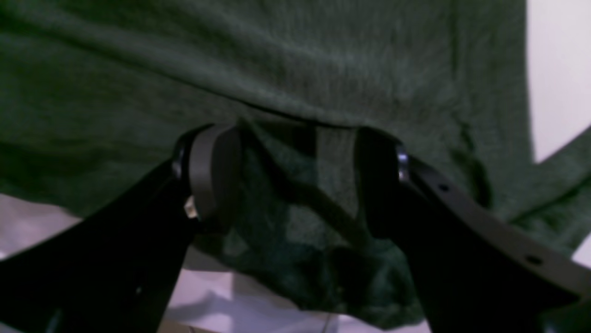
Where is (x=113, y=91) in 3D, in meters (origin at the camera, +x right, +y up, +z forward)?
(-0.077, 0.032, 0.106)

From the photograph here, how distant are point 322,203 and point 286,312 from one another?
87mm

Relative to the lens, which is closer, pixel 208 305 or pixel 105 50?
pixel 105 50

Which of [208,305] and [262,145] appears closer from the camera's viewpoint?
[262,145]

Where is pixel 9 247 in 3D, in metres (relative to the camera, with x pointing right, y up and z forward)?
(-0.172, -0.048, 0.148)

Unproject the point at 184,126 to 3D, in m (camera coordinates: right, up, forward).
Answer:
(-0.049, 0.017, 0.111)

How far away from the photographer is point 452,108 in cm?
11.3

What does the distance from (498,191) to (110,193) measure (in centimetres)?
18.5

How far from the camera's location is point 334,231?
0.126 meters

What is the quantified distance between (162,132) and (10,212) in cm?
11.5

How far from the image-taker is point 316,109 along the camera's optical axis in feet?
0.355

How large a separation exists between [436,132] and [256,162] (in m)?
0.084

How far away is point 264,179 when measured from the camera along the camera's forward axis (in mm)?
120

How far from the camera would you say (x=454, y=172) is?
0.122m

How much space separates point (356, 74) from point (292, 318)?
150mm

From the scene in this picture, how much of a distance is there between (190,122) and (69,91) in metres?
0.051

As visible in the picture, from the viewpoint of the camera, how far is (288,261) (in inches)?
5.09

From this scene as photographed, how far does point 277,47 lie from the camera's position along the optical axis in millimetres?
99

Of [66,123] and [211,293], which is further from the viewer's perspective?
[211,293]

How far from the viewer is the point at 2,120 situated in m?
0.107

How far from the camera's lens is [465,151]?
0.118 metres
